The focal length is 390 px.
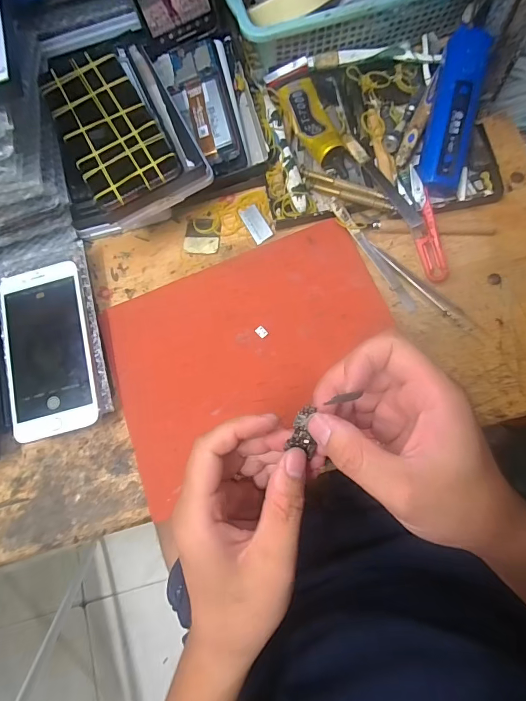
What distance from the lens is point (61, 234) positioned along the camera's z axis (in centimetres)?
38.8

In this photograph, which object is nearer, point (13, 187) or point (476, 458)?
point (476, 458)

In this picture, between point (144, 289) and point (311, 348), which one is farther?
point (144, 289)

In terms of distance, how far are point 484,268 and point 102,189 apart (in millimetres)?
338

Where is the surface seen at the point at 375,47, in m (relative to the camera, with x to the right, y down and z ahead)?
(0.114, -0.307, 0.397)

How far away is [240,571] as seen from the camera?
0.211 metres

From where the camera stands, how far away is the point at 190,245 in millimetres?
393

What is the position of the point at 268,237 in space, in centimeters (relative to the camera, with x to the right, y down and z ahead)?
(0.6, -11.1, 38.6)

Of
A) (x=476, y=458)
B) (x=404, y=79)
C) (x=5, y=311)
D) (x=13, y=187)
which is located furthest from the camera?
(x=404, y=79)

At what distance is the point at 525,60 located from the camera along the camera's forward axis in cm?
47.1

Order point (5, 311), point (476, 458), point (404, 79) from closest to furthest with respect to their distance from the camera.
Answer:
point (476, 458) < point (5, 311) < point (404, 79)

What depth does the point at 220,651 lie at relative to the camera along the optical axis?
22.4 centimetres

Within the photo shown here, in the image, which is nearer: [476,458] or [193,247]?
[476,458]

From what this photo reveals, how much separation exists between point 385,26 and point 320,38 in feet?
0.212

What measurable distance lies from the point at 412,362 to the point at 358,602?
277 millimetres

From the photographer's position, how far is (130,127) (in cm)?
33.4

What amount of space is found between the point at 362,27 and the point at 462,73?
0.115m

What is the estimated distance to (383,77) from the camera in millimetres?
399

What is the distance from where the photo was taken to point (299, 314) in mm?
358

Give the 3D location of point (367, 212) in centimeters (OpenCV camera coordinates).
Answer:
(10.0, -13.2, 37.6)

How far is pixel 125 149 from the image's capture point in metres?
0.330

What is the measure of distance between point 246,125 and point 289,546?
380 mm

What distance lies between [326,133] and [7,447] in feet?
1.366
